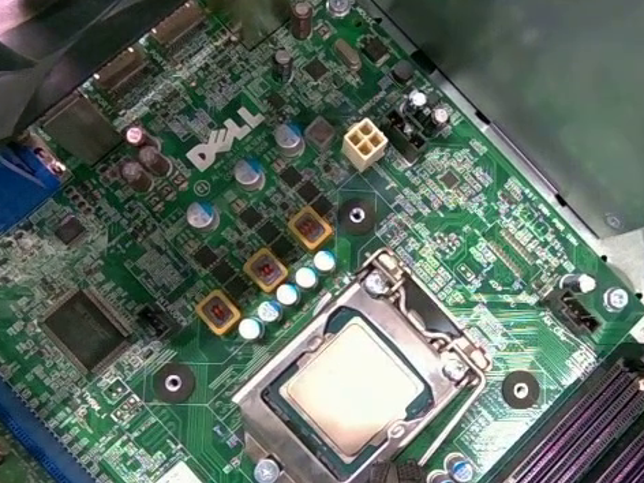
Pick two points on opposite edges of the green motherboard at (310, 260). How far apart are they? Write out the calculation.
Physical span ≈ 16.1 cm
Edge pixels: (81, 463), (471, 118)
Span in pixels = sqrt((471 - 81)^2 + (463 - 118)^2) = 521 px
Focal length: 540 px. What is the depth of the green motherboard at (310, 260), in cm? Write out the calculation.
Depth = focal length * physical span / span in pixels = 540 * 16.1 / 521 = 16.7 cm
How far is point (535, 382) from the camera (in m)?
0.171
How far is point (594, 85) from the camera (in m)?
0.137
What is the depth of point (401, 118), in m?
0.165
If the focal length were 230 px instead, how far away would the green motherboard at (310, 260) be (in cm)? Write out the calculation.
Depth = focal length * physical span / span in pixels = 230 * 16.1 / 521 = 7.1 cm
